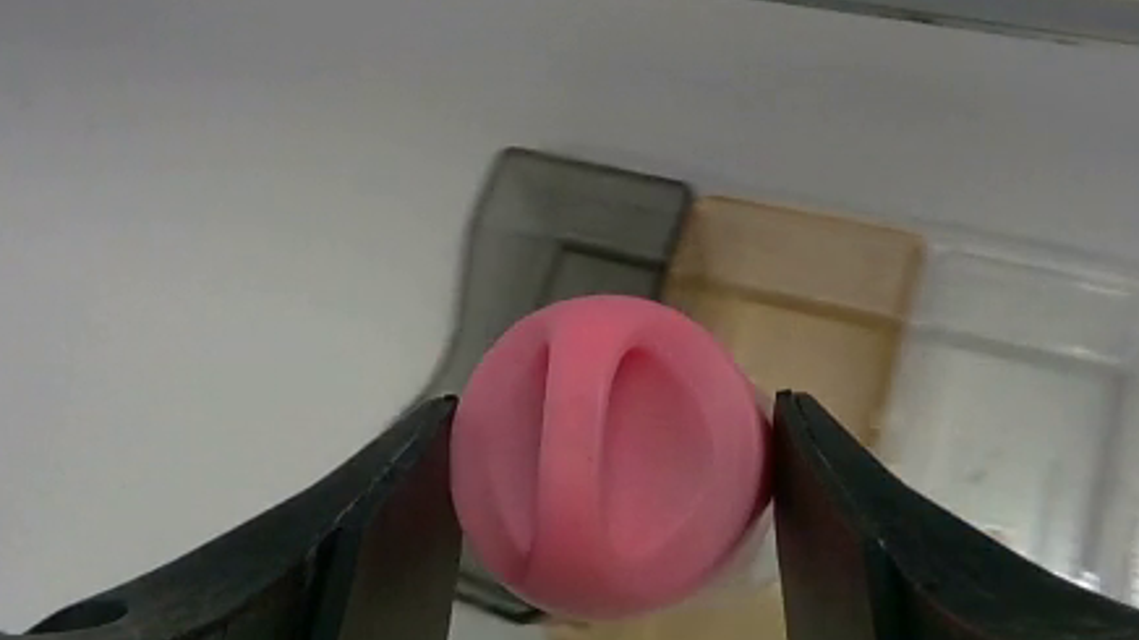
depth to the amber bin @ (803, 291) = 40 cm.
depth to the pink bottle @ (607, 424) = 13 cm.
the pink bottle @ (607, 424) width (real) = 4 cm.
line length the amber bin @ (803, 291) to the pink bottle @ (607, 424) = 28 cm.
